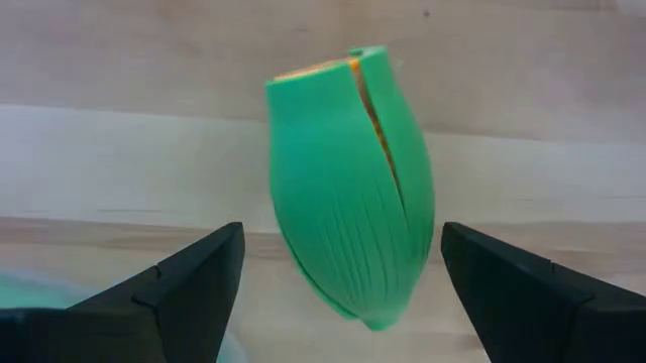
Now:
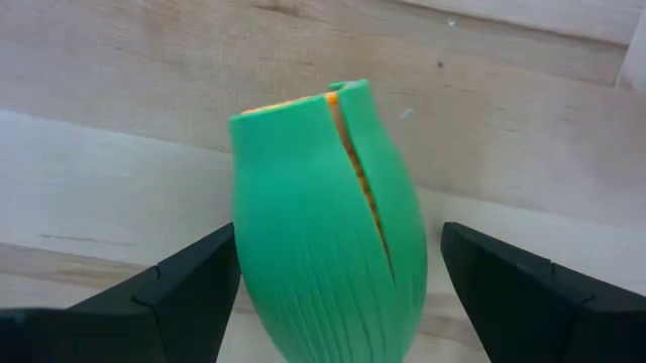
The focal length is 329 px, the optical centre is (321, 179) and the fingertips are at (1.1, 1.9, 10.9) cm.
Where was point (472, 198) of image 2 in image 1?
[470, 134]
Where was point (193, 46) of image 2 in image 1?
[201, 26]
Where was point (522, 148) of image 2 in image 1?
[514, 84]
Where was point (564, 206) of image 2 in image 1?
[559, 133]
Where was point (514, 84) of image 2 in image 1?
[500, 23]
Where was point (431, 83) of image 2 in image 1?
[420, 32]
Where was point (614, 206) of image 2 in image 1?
[609, 127]
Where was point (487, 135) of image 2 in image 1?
[478, 75]
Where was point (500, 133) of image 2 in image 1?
[491, 72]
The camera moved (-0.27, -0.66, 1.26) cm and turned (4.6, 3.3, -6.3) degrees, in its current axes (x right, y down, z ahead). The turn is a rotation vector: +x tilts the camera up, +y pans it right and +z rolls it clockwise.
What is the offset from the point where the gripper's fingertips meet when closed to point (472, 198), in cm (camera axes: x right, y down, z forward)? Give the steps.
Same point in image 1: (470, 134)
Lens distortion: small
Corrected for the turn = (470, 134) rotated by (-4.6, -3.3, 6.3) degrees = (449, 176)
Shift in x = 449 - 472 = -23 px
Pixels from centre = 449 - 321 = 128 px
Depth = (focal length · move right - pixels from centre · move ahead) / shift = (329 · (-0.27) - 128 · 1.26) / (-23) = (-88.83 - 161.28) / (-23) = -250.11 / (-23) = 10.9 cm
Right of the camera = (x - centre x) · depth / focal length = (472 - 321) · 10.9 / 329 = 5.0 cm
Down from the camera = (y - centre y) · depth / focal length = (198 - 179) · 10.9 / 329 = 0.6 cm
From the fingertips = (right, down, depth) - fingertips = (5.0, 0.6, 10.9) - (1.1, 1.9, 10.9) = (3.9, -1.3, 0.0) cm
Is that point where the fingertips would close? maybe
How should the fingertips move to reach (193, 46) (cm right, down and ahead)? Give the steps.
Same point in image 1: (201, 26)
Lens distortion: small
Corrected for the turn = (201, 26) rotated by (-4.6, -3.3, 6.3) degrees = (200, 41)
Shift in x = 200 - 193 = 7 px, too small to triangulate
Estimated depth ≈ 9.7 cm
Right of the camera = (x - centre x) · depth / focal length = (193 - 321) · 9.7 / 329 = -3.8 cm
Down from the camera = (y - centre y) · depth / focal length = (46 - 179) · 9.7 / 329 = -3.9 cm
From the fingertips = (right, down, depth) - fingertips = (-3.8, -3.9, 9.7) - (1.1, 1.9, 10.9) = (-4.9, -5.8, -1.2) cm
Is that point where the fingertips would close? no
